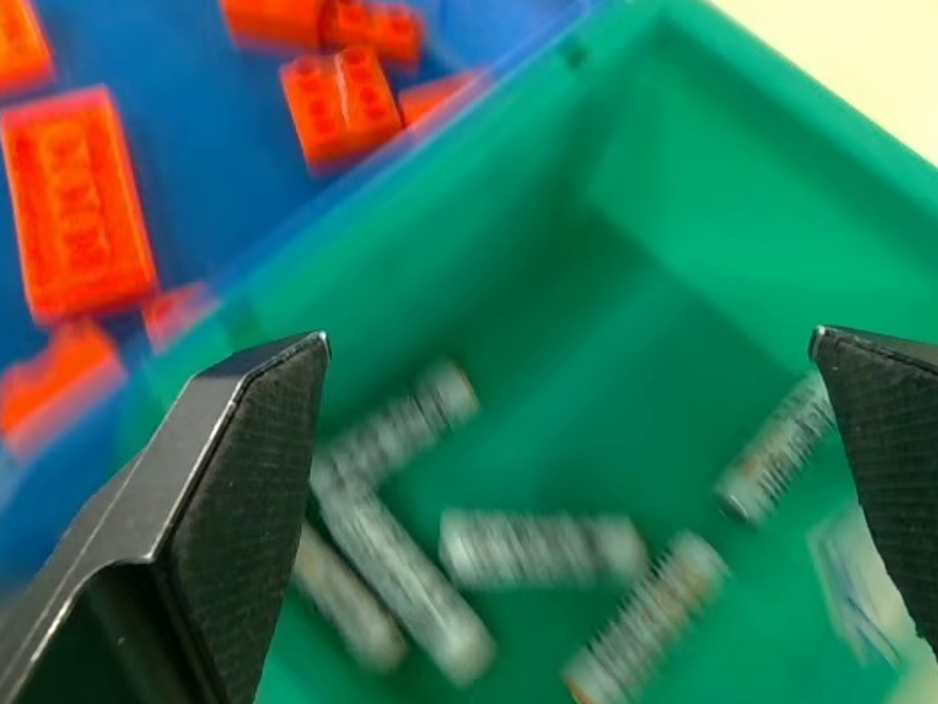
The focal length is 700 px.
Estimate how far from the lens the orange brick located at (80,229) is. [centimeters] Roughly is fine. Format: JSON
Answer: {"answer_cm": 20}
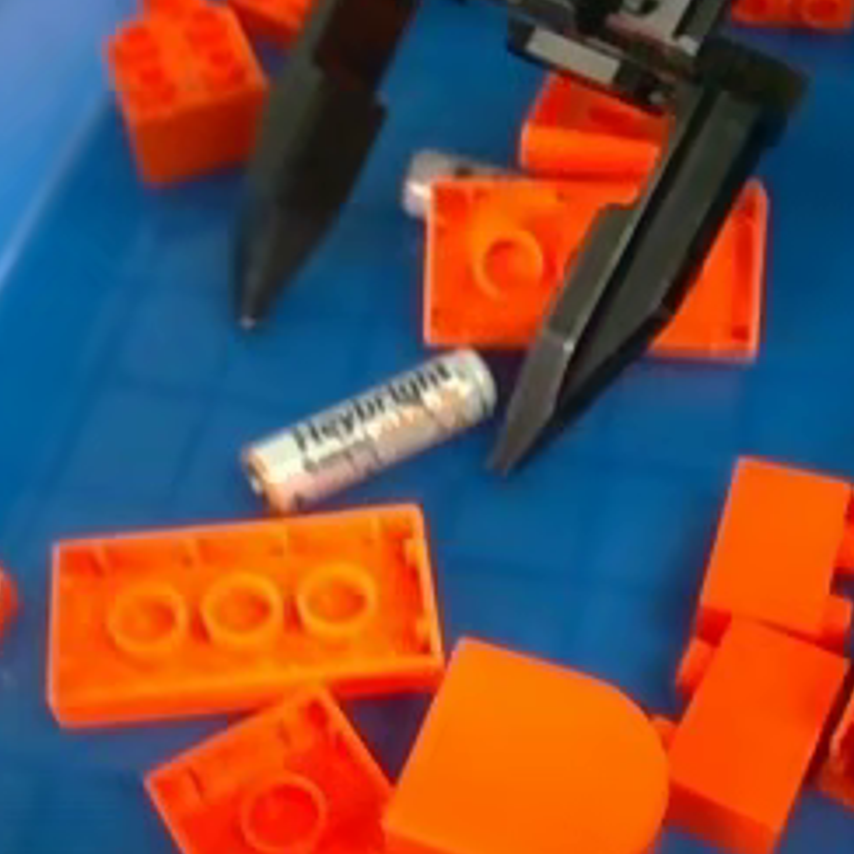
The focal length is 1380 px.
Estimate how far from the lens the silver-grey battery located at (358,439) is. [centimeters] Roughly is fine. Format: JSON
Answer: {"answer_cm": 23}
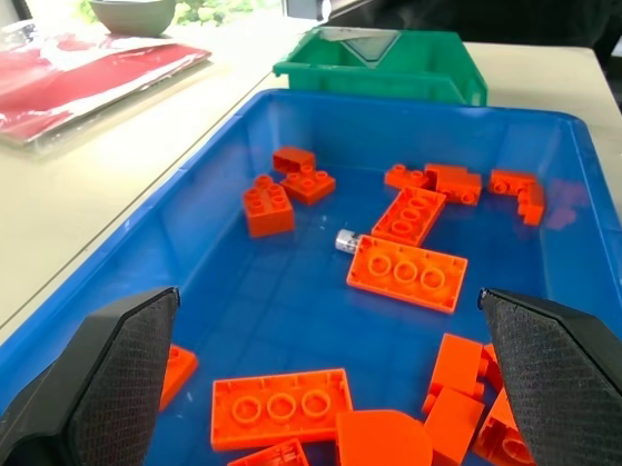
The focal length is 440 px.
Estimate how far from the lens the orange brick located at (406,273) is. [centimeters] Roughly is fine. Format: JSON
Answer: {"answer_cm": 24}
